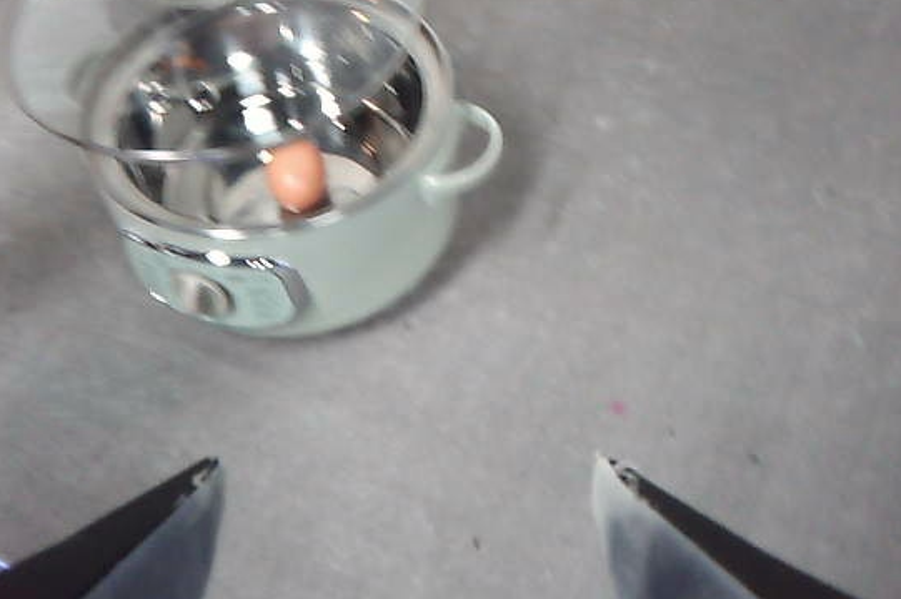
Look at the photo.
### how far is the brown-orange egg at (298,175) off the gripper centerline, left or right?
8.4 centimetres to the left.

### Would the hand remain short of the brown-orange egg at (298,175) following a 57 centimetres forward move along its axis?
No.

